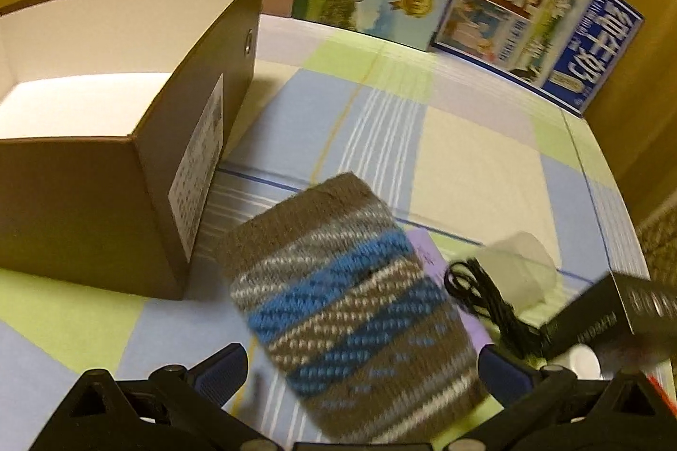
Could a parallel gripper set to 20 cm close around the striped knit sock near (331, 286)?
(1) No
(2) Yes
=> (2) Yes
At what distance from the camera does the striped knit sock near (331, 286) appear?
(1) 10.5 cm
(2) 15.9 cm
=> (2) 15.9 cm
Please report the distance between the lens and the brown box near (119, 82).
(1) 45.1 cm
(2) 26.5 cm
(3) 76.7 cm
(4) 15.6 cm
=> (2) 26.5 cm
